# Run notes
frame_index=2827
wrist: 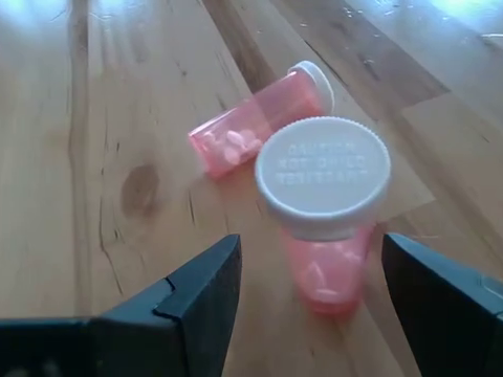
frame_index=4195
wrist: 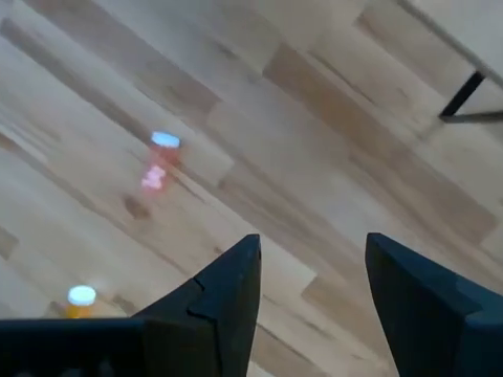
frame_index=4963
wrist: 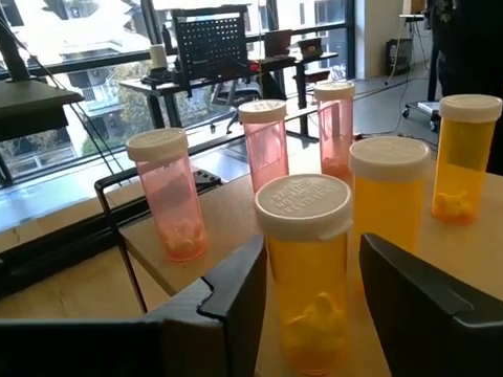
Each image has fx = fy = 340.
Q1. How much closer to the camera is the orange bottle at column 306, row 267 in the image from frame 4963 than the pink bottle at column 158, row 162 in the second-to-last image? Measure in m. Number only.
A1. 0.266

